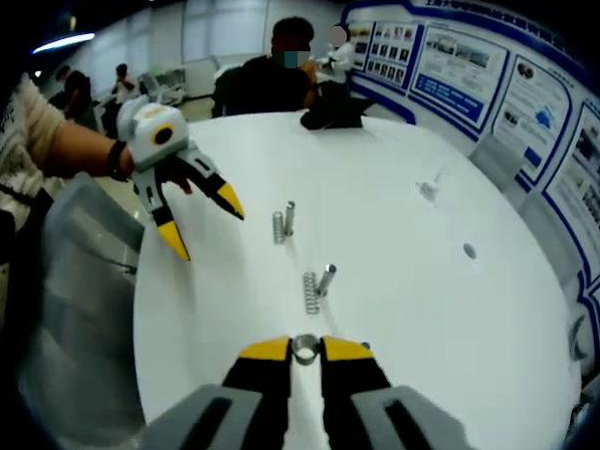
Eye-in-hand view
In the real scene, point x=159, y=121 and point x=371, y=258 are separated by 32.6 centimetres, point to point.
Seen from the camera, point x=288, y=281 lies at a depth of 26.1 centimetres.
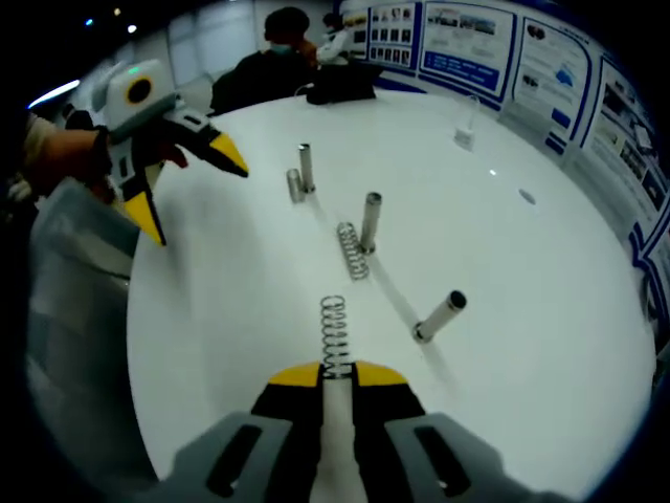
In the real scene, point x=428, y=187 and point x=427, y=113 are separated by 42.5 centimetres, point to point.
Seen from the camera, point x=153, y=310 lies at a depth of 14.9 centimetres.
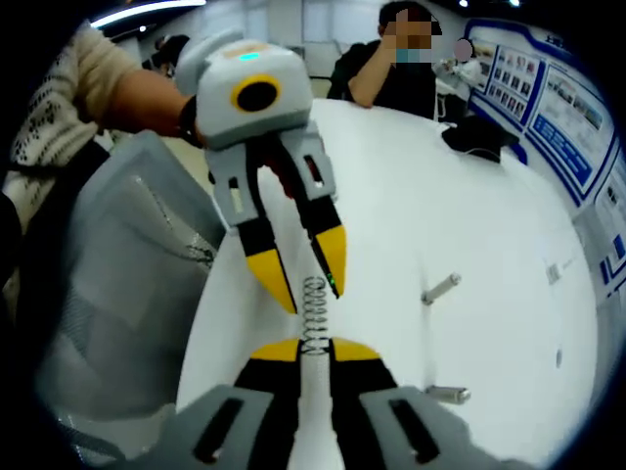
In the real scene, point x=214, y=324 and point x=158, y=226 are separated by 15.0 centimetres, point to point.
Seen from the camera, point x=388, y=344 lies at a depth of 17.1 centimetres.
